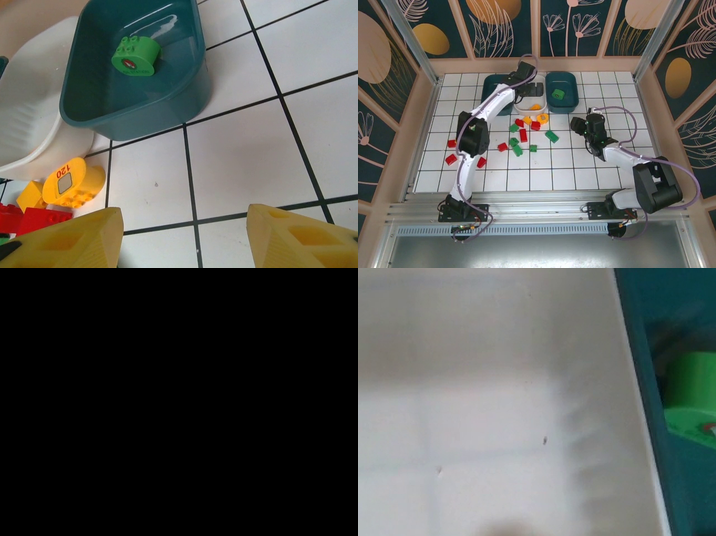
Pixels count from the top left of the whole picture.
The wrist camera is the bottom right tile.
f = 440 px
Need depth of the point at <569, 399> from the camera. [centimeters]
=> Maybe 24.0 cm.
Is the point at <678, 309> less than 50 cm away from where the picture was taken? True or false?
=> true
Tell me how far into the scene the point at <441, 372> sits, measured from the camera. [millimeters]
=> About 227 mm from the camera.
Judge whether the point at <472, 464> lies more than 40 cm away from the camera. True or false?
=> false
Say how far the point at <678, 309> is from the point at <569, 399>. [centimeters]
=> Looks like 9.0 cm.
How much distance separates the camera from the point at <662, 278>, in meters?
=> Looks like 0.276 m.
